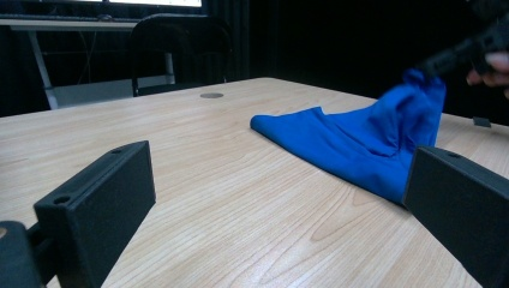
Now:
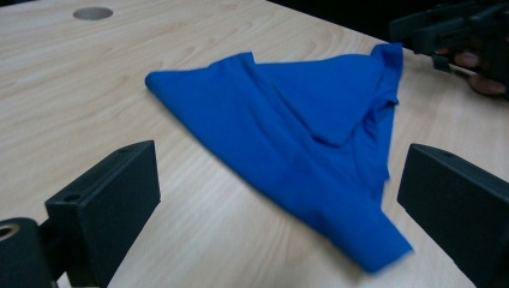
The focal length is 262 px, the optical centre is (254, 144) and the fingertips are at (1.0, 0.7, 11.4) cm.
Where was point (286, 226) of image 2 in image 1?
[352, 189]
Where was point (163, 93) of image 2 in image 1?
[264, 125]
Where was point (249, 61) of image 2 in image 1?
[318, 112]
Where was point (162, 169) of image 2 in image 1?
[265, 160]
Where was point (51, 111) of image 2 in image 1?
[195, 133]
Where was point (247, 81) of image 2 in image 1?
[318, 122]
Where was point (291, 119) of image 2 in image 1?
[351, 141]
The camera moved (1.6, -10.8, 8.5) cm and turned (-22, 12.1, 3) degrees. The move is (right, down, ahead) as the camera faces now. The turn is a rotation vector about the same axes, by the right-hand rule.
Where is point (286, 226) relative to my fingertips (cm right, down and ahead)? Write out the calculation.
In image 1: (352, 189)
Lens distortion: small
Corrected for the turn = (352, 189) rotated by (22, -12.1, -3) degrees = (292, 83)
Disparity in y = 83 − 226 = -143 px
Pixels from centre = 83 − 144 = -61 px
Depth = (focal length × move down − pixels from centre × move ahead) / disparity = (262 × (-10.8) − (-61) × 8.5) / (-143) = (-2829.6 − (-518.5)) / (-143) = -2311.1 / (-143) = 16.2 cm
Right of the camera = (x − centre x) × depth / focal length = (286 − 254) × 16.2 / 262 = 2.0 cm
Down from the camera = (y − centre y) × depth / focal length = (226 − 144) × 16.2 / 262 = 5.1 cm
From the fingertips = (right, down, depth) − fingertips = (2.0, 5.1, 16.2) − (1.0, 0.7, 11.4) = (1.0, 4.4, 4.8) cm
Between the fingers? no
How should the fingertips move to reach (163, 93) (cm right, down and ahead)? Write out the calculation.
In image 1: (264, 125)
Lens distortion: small
Corrected for the turn = (264, 125) rotated by (22, -12.1, -3) degrees = (201, 15)
Disparity in y = 15 − 93 = -78 px
Pixels from centre = 15 − 144 = -129 px
Depth = (focal length × move down − pixels from centre × move ahead) / disparity = (262 × (-10.8) − (-129) × 8.5) / (-78) = (-2829.6 − (-1096.5)) / (-78) = -1733.1 / (-78) = 22.2 cm
Right of the camera = (x − centre x) × depth / focal length = (163 − 254) × 22.2 / 262 = -7.7 cm
Down from the camera = (y − centre y) × depth / focal length = (93 − 144) × 22.2 / 262 = -4.3 cm
From the fingertips = (right, down, depth) − fingertips = (-7.7, -4.3, 22.2) − (1.0, 0.7, 11.4) = (-8.7, -5.0, 10.8) cm
Between the fingers? no
